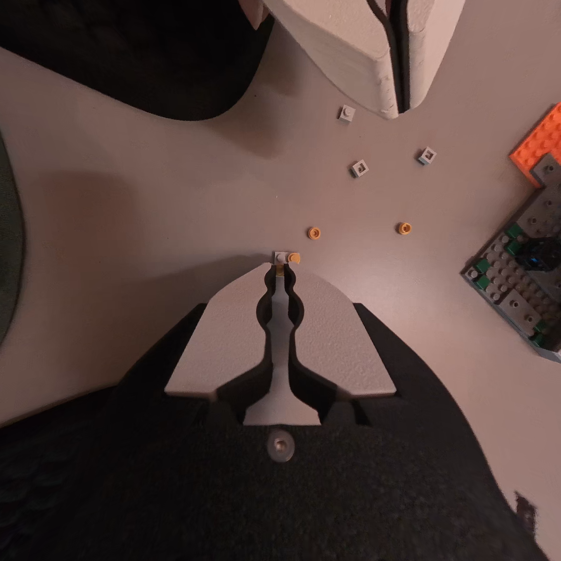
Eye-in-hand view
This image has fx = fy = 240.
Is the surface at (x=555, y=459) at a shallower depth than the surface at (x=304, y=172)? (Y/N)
N

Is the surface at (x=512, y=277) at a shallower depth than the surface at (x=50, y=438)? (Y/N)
N

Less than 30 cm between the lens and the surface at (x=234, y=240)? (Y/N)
Y

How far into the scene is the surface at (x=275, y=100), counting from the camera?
15 cm

